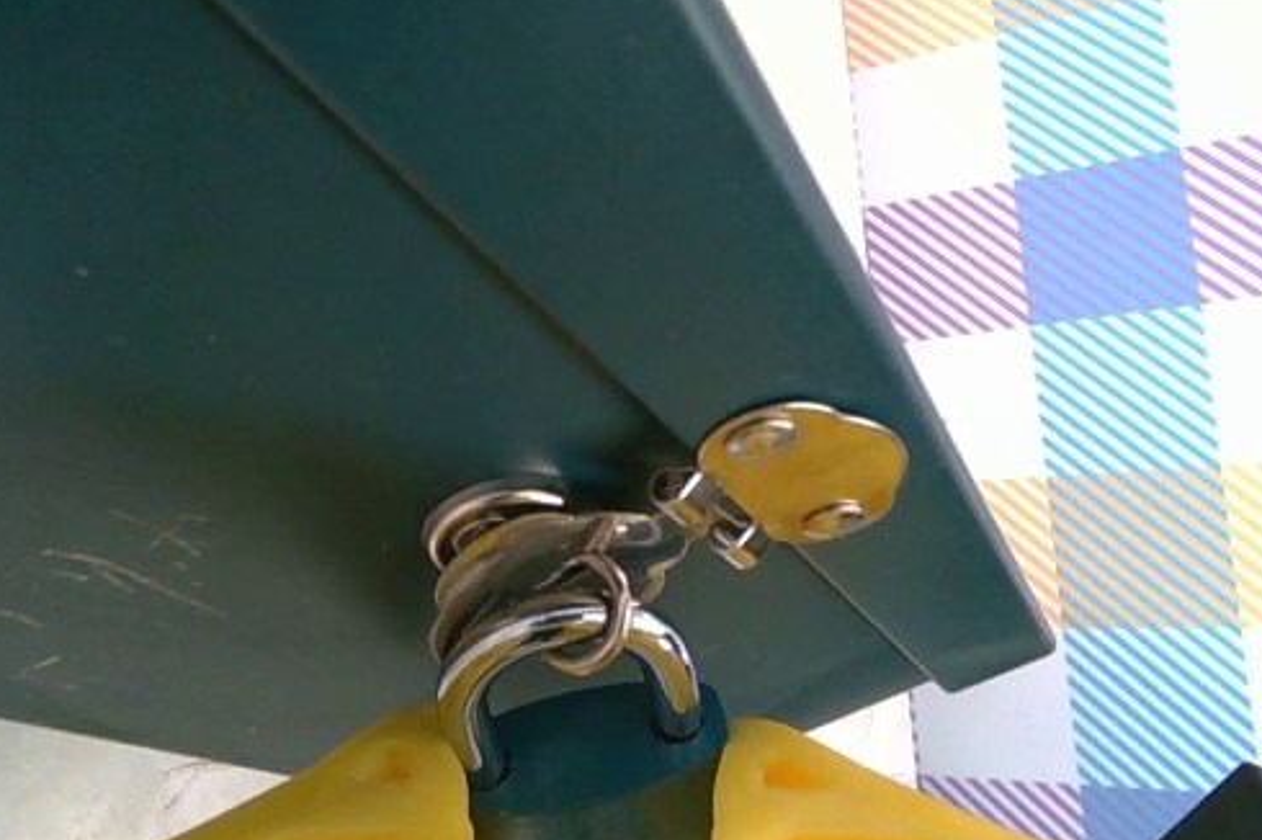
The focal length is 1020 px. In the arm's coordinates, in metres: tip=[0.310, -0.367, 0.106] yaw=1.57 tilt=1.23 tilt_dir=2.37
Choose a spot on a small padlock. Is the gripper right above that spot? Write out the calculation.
Small padlock: at (583, 810)
Going straight down, the gripper lands at: (16, 762)
Offset right in the image ≈ -0.012 m (measured in the arm's xy plane; from this camera angle, the point appears right of the landing spot)
Offset up in the image ≈ -0.001 m
Image right, in the arm's axes = (cos(yaw), sin(yaw)) = (cos(1.57), sin(1.57)) = (0.001, 1.000)
Image up, in the arm's axes = (-sin(yaw), cos(yaw)) = (-1.000, 0.001)
Move = offset right · image right + offset up · image up = -0.012 · (0.001, 1.000) + (-0.001) · (-1.000, 0.001) = (0.001, -0.012) m
New position = tip + move = (0.310, -0.367) + (0.001, -0.012) = (0.311, -0.379) m
Distance to move = √(0.001² + (-0.012)²) = 0.012 m
Lined up (within 0.02 m)? 0.012 < 0.02, so yes
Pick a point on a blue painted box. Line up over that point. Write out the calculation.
Blue painted box: at (166, 295)
Going straight down, the gripper lands at: (16, 762)
Offset right in the image ≈ -0.050 m (measured in the arm's xy plane; from this camera angle, the point appears right of the landing spot)
Offset up in the image ≈ 0.030 m
Image right, in the arm's axes = (cos(yaw), sin(yaw)) = (cos(1.57), sin(1.57)) = (0.001, 1.000)
Image up, in the arm's axes = (-sin(yaw), cos(yaw)) = (-1.000, 0.001)
Move = offset right · image right + offset up · image up = -0.050 · (0.001, 1.000) + 0.030 · (-1.000, 0.001) = (-0.030, -0.050) m
New position = tip + move = (0.310, -0.367) + (-0.030, -0.050) = (0.280, -0.417) m
Distance to move = √((-0.030)² + (-0.050)²) = 0.058 m
Lined up to begin with (within 0.02 m)? 0.058 ≥ 0.02, so no
